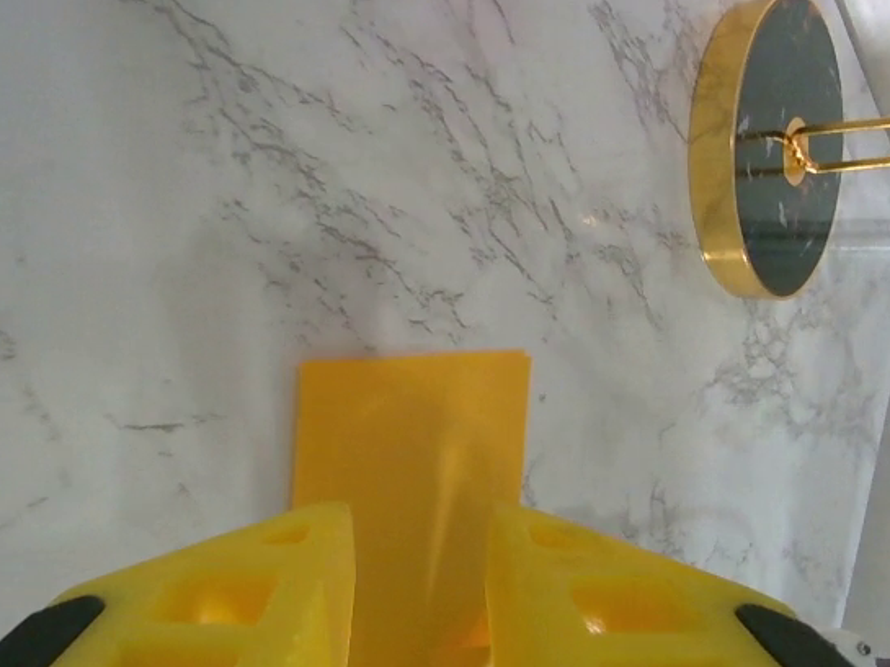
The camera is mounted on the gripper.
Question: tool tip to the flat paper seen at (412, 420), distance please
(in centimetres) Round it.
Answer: 11 cm

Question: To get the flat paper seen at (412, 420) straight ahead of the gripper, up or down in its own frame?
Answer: down

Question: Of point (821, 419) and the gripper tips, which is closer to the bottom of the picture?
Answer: the gripper tips

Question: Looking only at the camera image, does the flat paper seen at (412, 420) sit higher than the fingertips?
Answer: yes

